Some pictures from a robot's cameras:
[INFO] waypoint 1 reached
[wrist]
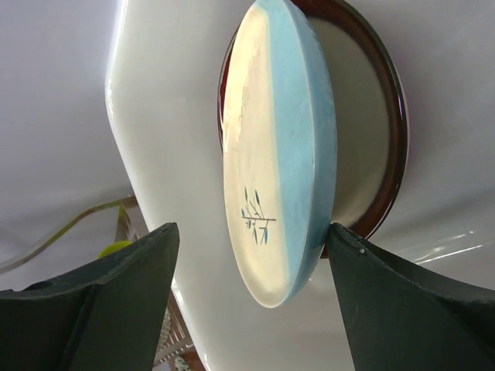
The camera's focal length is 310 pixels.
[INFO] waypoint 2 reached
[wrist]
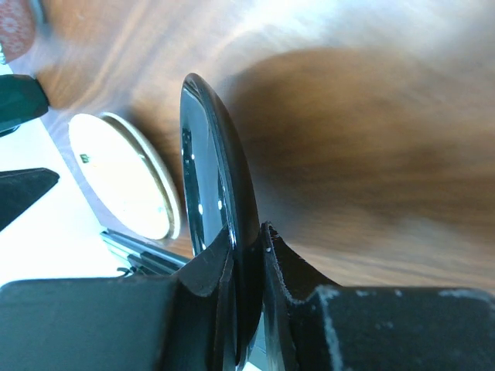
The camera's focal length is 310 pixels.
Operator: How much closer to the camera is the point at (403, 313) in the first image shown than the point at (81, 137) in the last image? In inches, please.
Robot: 10.2 inches.
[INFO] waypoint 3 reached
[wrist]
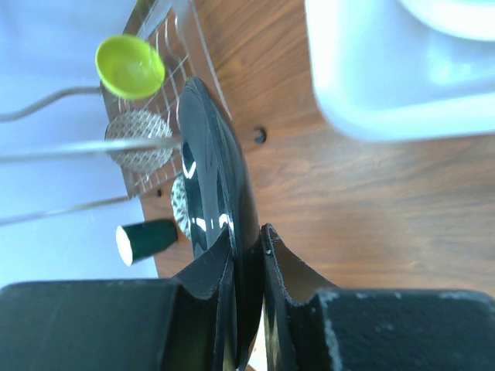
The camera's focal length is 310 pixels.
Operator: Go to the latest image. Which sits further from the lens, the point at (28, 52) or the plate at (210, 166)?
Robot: The point at (28, 52).
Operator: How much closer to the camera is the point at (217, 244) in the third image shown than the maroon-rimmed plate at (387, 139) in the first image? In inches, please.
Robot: 2.8 inches.
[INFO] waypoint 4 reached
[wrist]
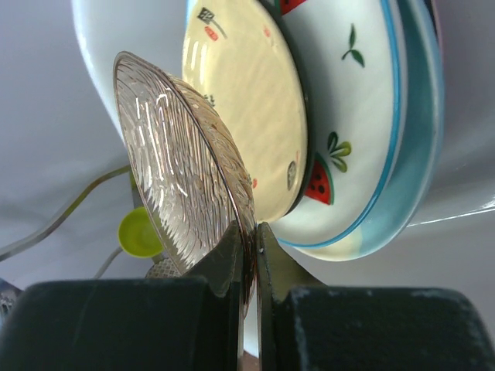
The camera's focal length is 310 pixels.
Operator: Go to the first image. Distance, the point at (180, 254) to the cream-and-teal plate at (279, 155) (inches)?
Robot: Approximately 6.1 inches.
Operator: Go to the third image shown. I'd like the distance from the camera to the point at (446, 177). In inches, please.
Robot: Approximately 10.8 inches.
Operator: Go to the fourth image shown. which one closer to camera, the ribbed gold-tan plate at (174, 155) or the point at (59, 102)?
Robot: The ribbed gold-tan plate at (174, 155).
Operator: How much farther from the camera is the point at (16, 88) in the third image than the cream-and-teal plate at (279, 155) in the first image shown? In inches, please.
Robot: 19.8 inches.
